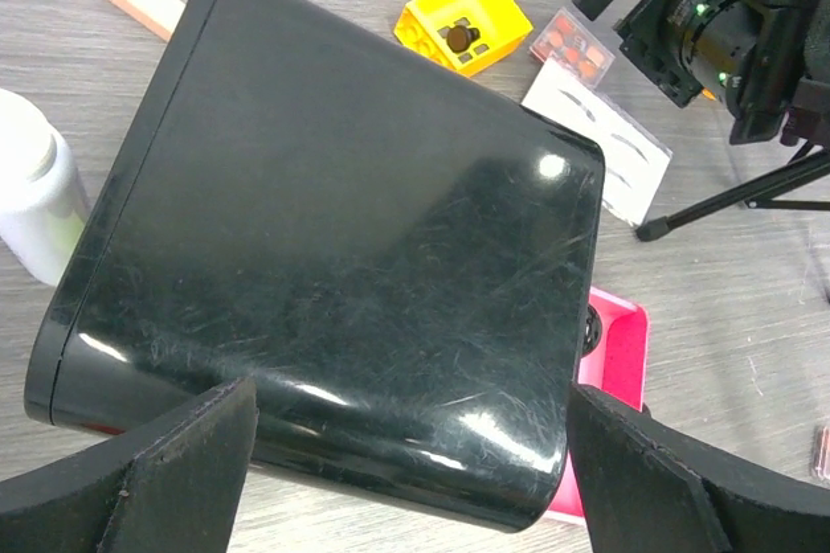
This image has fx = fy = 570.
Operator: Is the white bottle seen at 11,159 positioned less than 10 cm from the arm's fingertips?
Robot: no
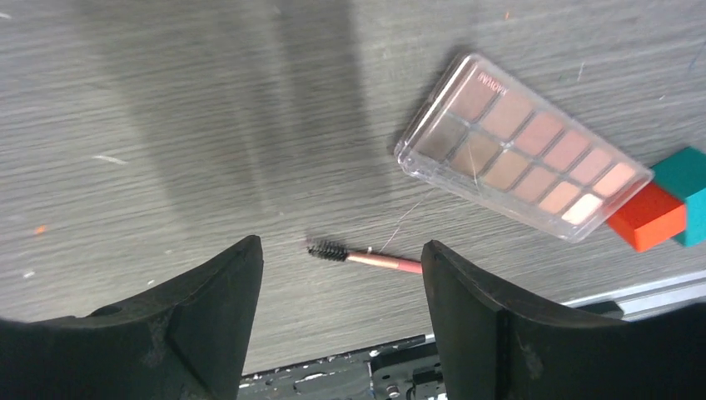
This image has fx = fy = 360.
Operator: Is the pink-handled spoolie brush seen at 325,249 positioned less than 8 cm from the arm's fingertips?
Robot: yes
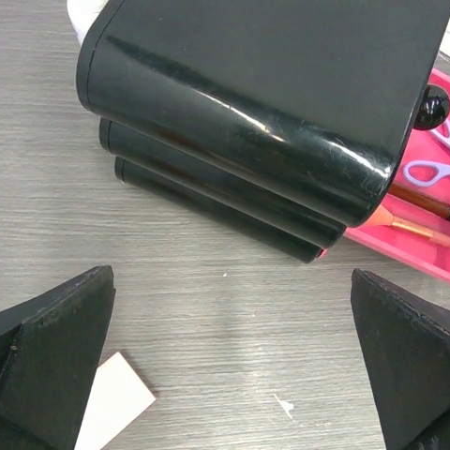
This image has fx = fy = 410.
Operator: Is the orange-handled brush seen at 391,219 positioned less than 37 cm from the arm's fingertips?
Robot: yes
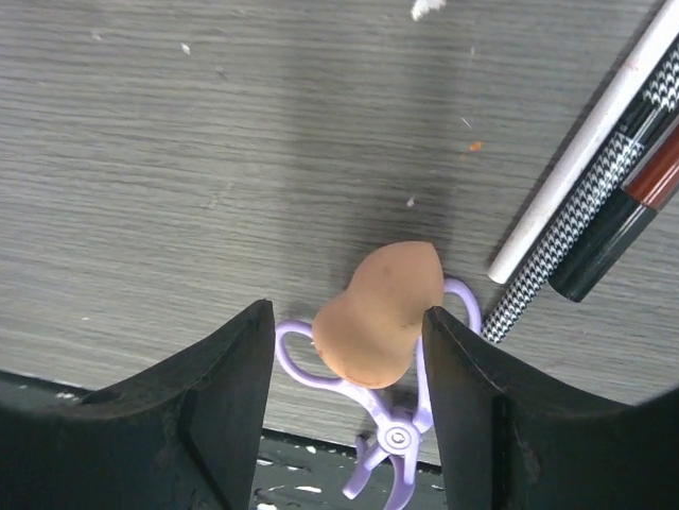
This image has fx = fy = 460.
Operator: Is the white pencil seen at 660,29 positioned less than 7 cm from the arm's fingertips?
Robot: no
